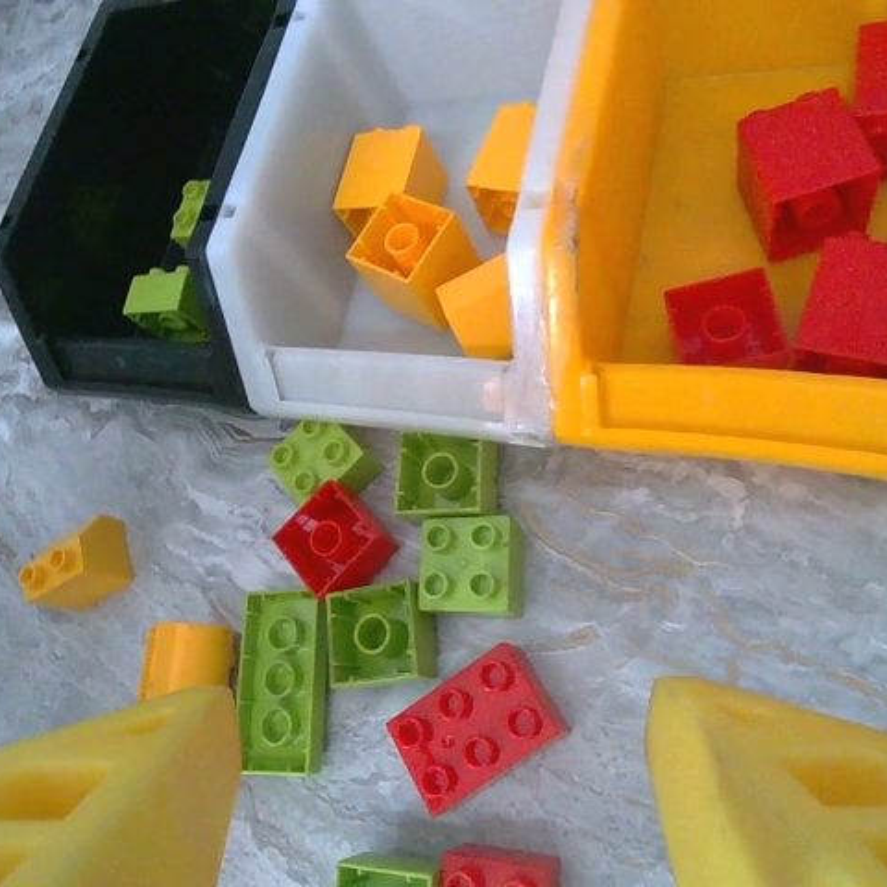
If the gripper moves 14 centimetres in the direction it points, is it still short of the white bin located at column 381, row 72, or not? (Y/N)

Y

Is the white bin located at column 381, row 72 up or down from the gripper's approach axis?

up

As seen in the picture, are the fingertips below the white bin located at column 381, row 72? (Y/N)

Y

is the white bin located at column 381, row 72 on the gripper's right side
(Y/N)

N

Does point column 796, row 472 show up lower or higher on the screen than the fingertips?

higher

